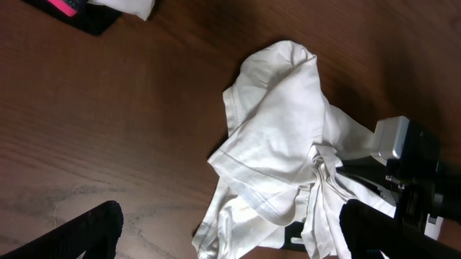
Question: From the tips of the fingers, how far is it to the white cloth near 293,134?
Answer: 238 mm

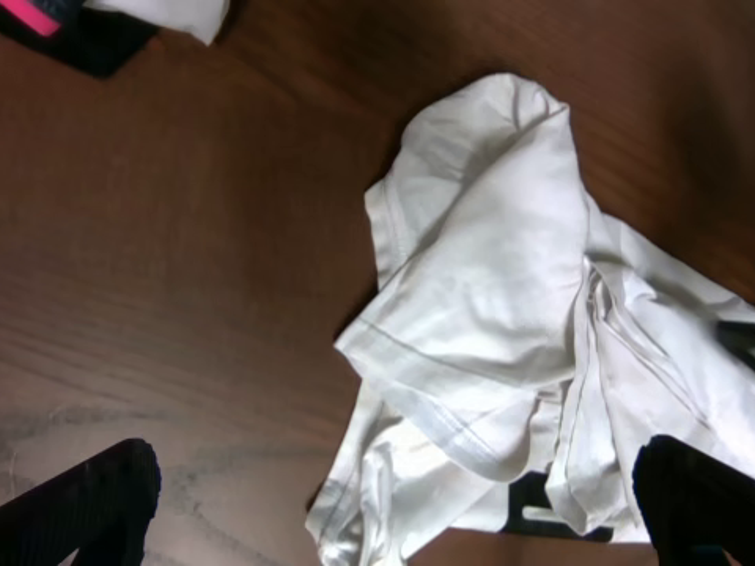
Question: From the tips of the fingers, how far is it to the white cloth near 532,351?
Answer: 233 mm

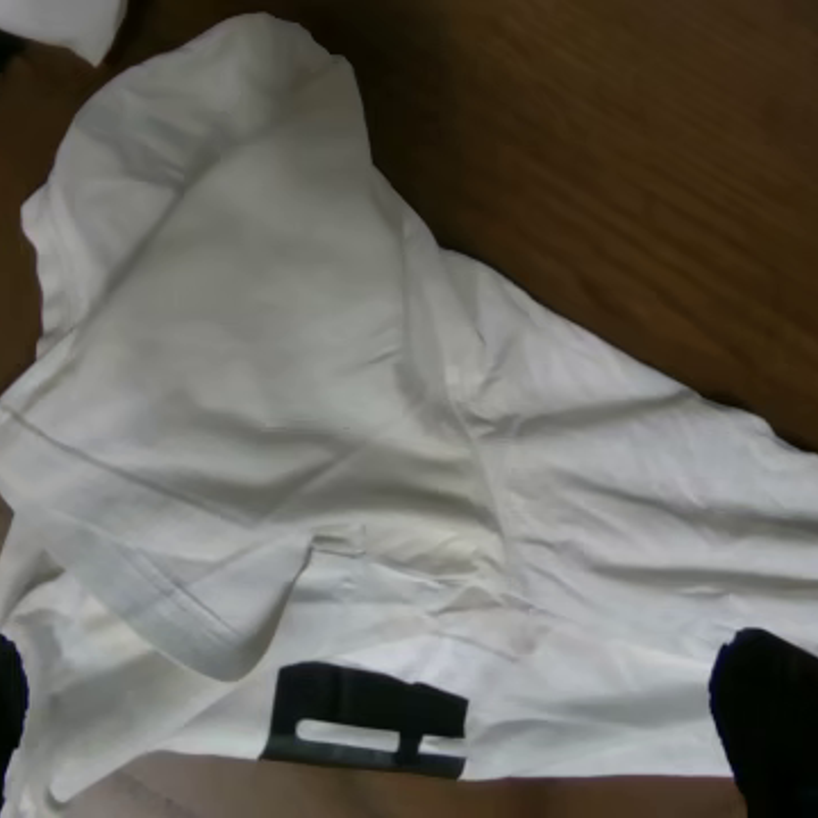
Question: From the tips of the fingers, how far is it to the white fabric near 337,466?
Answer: 188 mm

